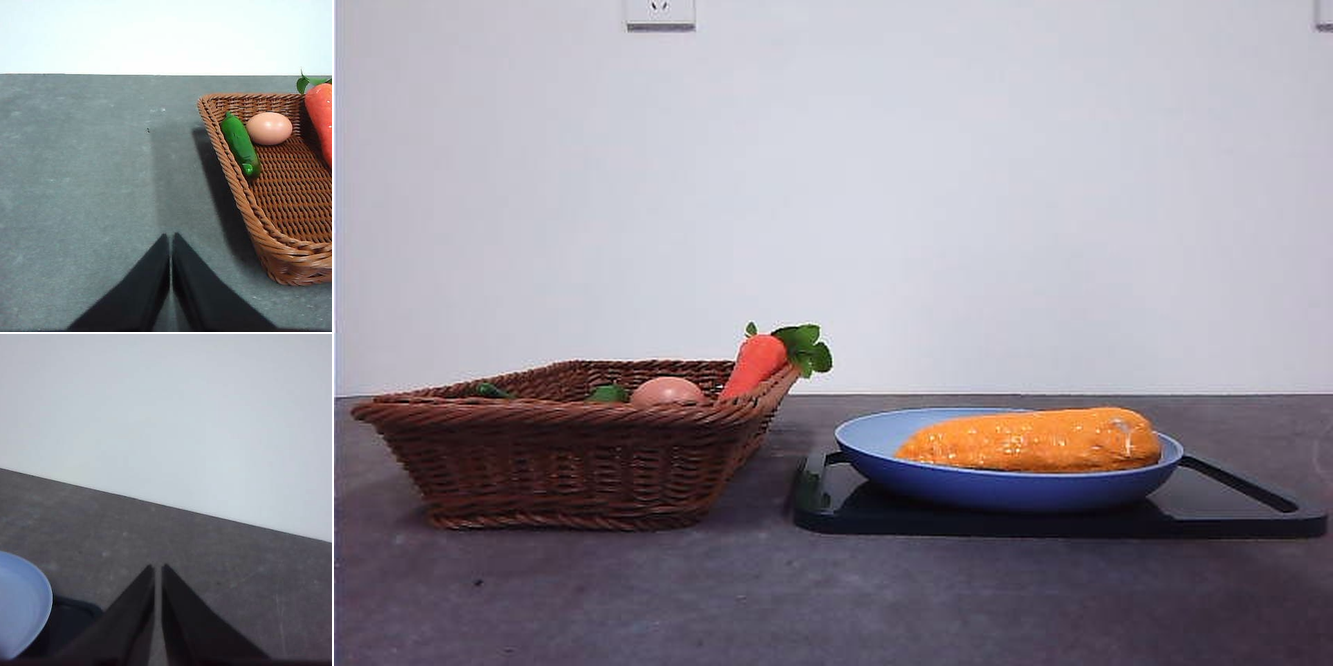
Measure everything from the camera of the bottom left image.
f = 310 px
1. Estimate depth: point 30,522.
55.1cm
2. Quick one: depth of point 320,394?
64.5cm
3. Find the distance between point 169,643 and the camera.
10.1cm
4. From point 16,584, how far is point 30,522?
19.4cm
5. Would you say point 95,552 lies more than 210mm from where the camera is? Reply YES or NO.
YES
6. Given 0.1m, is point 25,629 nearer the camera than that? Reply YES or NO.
NO
